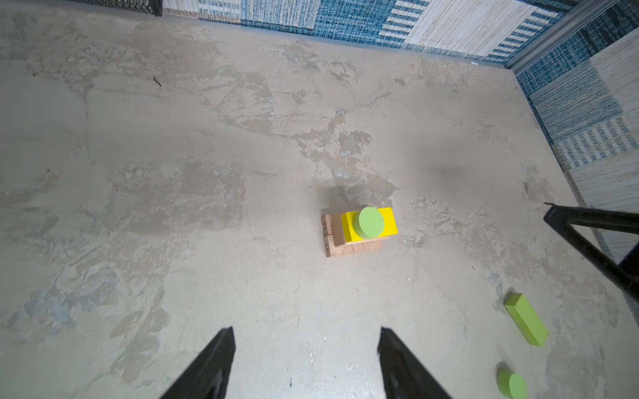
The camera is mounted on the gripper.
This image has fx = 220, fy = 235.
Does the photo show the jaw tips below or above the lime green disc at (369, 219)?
below
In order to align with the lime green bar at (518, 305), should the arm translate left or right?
right
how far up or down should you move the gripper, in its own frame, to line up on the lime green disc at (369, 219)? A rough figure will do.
down by 40 mm
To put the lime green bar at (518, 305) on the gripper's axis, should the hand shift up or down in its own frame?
down
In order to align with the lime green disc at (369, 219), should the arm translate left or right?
right
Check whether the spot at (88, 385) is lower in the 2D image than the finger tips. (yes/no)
yes
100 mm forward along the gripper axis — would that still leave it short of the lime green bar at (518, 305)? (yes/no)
yes
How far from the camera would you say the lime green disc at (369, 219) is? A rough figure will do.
232 mm
